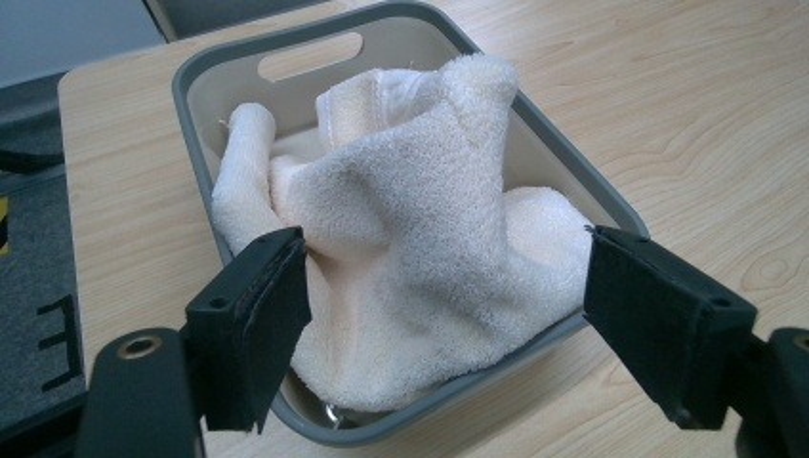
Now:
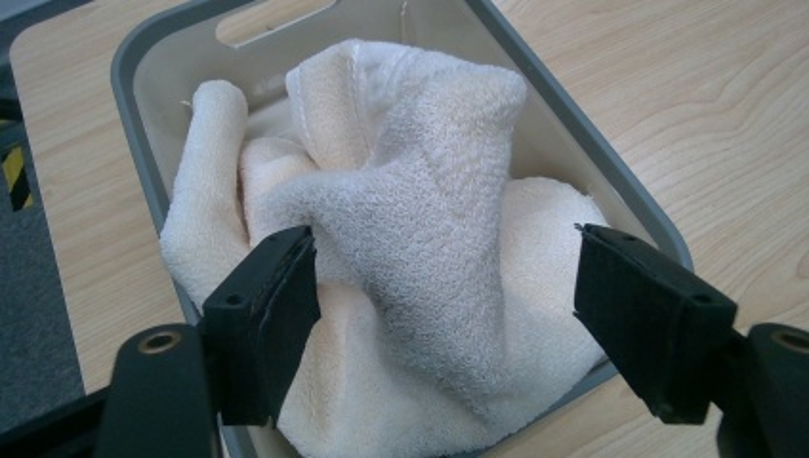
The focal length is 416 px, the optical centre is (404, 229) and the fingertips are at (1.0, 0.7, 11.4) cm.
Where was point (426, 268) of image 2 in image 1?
[449, 182]
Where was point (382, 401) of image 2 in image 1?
[392, 348]
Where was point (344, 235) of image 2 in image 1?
[382, 169]
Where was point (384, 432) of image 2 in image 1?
[395, 368]
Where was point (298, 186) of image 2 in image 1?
[339, 149]
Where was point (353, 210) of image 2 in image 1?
[393, 147]
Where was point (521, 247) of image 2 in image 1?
[512, 220]
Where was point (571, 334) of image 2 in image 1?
[558, 273]
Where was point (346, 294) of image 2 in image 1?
[361, 266]
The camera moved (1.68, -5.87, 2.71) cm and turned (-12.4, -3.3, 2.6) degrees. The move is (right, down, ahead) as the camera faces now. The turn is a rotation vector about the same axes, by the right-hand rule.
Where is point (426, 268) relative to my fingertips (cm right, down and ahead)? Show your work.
Match in image 1: (449, 182)
Lens distortion: small
With the camera's turn undone = (449, 182) rotated by (12.4, 3.3, -2.6) degrees = (472, 83)
Parallax in y = 83 − 268 = -185 px
Pixels from centre = 83 − 229 = -146 px
Depth = (focal length × move down − pixels from centre × move ahead) / parallax = (416 × (-5.87) − (-146) × 2.71) / (-185) = (-2441.92 − (-395.66)) / (-185) = -2046.26 / (-185) = 11.1 cm
Right of the camera = (x − centre x) × depth / focal length = (426 − 404) × 11.1 / 416 = 0.6 cm
Down from the camera = (y − centre y) × depth / focal length = (268 − 229) × 11.1 / 416 = 1.0 cm
Offset = (right, down, depth) − fingertips = (0.6, 1.0, 11.1) − (1.0, 0.7, 11.4) = (-0.4, 0.3, -0.3) cm
Between the fingers? yes
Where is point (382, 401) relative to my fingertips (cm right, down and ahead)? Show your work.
Match in image 1: (392, 348)
Lens distortion: small
With the camera's turn undone = (392, 348) rotated by (12.4, 3.3, -2.6) degrees = (419, 255)
Parallax in y = 255 − 401 = -146 px
Pixels from centre = 255 − 229 = 26 px
Depth = (focal length × move down − pixels from centre × move ahead) / parallax = (416 × (-5.87) − 26 × 2.71) / (-146) = (-2441.92 − 70.46) / (-146) = -2512.38 / (-146) = 17.2 cm
Right of the camera = (x − centre x) × depth / focal length = (382 − 404) × 17.2 / 416 = -0.9 cm
Down from the camera = (y − centre y) × depth / focal length = (401 − 229) × 17.2 / 416 = 7.1 cm
Offset = (right, down, depth) − fingertips = (-0.9, 7.1, 17.2) − (1.0, 0.7, 11.4) = (-1.9, 6.4, 5.8) cm
Between the fingers? no
